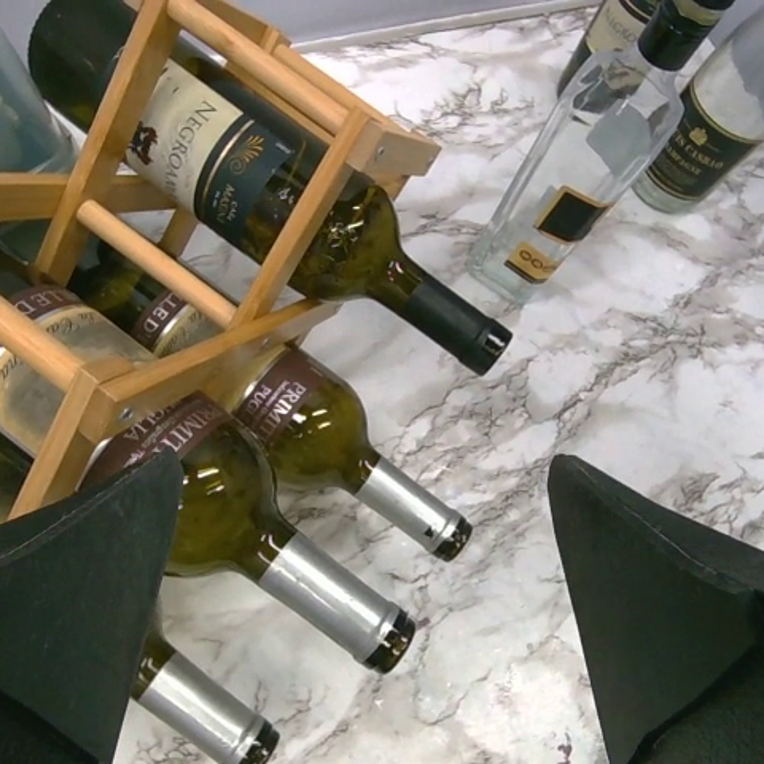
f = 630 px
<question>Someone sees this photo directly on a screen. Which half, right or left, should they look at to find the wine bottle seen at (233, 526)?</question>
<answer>left</answer>
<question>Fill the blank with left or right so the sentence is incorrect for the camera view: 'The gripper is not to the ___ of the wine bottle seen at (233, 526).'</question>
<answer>right</answer>
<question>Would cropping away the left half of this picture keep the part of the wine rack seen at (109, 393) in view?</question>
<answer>no</answer>
